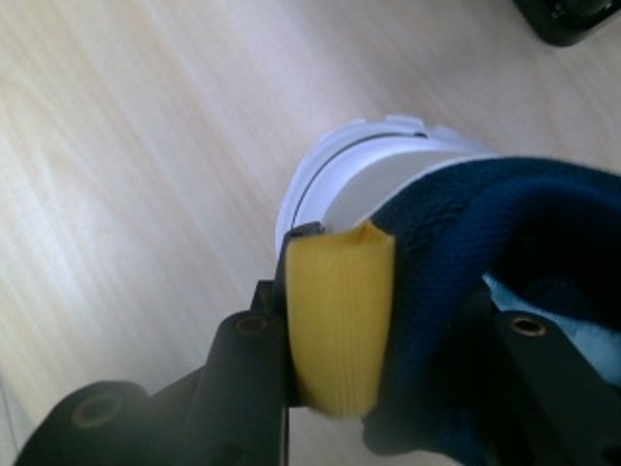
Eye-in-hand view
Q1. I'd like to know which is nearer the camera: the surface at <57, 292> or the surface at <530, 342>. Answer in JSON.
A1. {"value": "surface at <530, 342>"}

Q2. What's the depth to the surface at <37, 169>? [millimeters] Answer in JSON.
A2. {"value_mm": 188}

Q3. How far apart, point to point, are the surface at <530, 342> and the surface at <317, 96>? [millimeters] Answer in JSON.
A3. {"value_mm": 134}

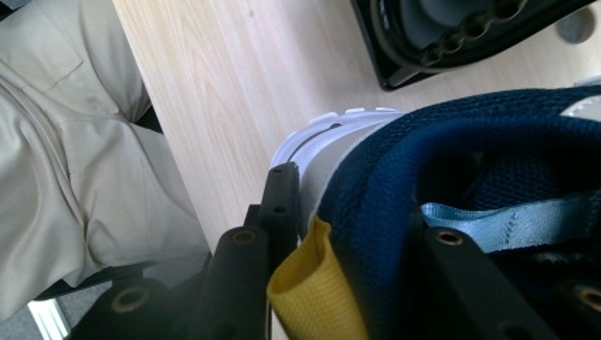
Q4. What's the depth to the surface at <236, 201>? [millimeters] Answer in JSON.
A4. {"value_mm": 382}

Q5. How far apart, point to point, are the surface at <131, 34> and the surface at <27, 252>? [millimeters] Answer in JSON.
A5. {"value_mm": 292}

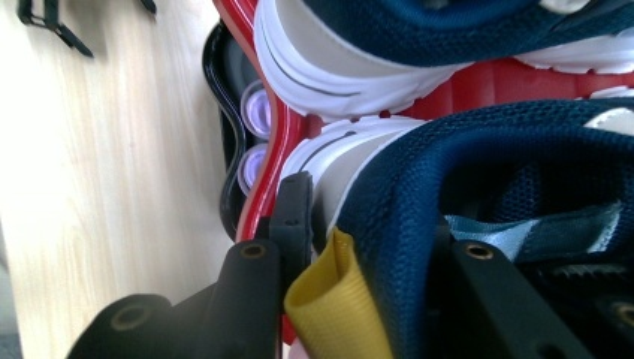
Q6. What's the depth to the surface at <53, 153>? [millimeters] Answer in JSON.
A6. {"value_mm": 399}

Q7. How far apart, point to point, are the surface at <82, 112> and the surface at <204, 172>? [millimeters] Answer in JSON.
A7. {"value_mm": 164}

